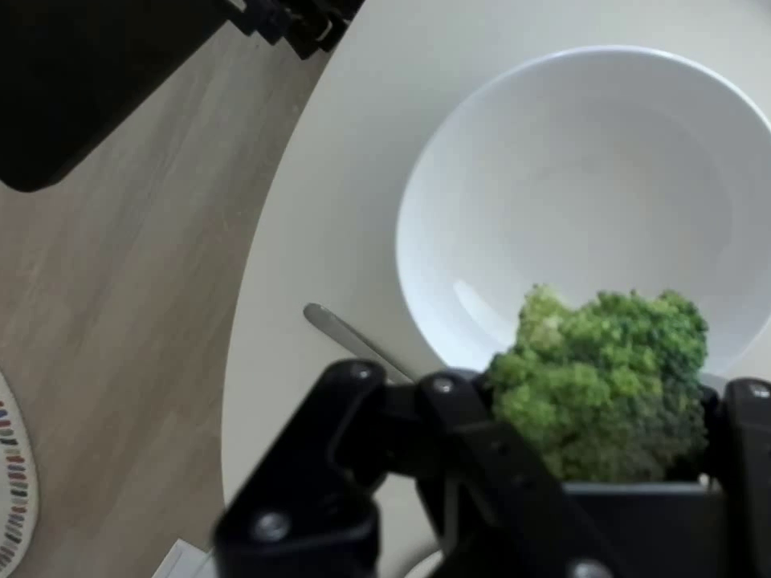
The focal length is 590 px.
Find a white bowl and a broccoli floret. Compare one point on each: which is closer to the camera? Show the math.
White bowl: pixel (603, 177), depth ≈ 30.7 cm
Broccoli floret: pixel (592, 380), depth ≈ 12.3 cm
Comparison: 12.3 < 30.7
Closer: broccoli floret
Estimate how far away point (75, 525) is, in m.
1.543
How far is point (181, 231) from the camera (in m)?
1.200
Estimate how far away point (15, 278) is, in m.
1.284
